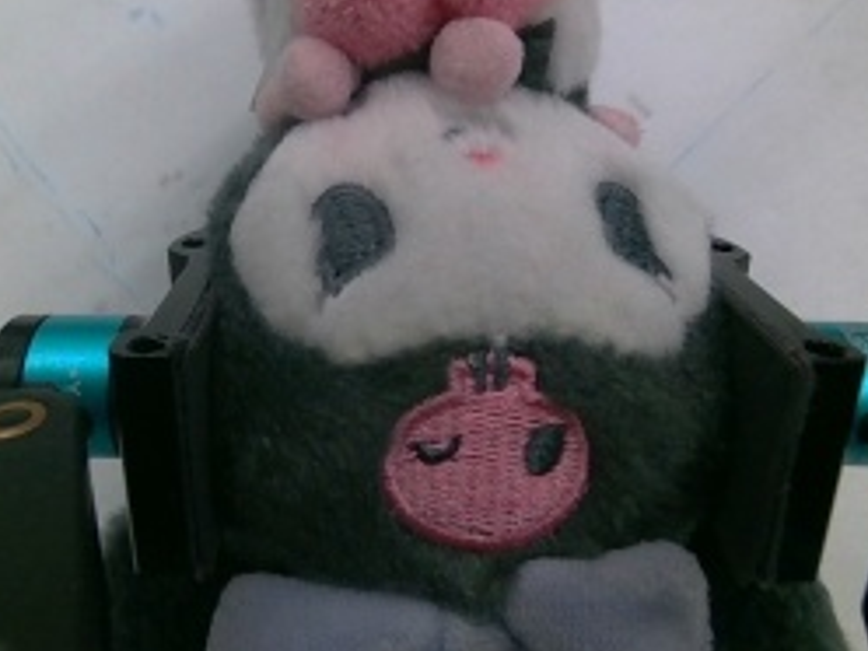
Tell me if the embroidered pink skull badge is wider than 3cm. Format: JSON
Answer:
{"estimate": false}
Say the depth of the plush @ <470, 390>. Measure in cm. Format: JSON
Answer:
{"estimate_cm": 5.9}
how far between the plush @ <470, 390> and the embroidered pink skull badge @ <491, 453>
Measure in cm. Format: JSON
Answer:
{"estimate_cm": 0.5}
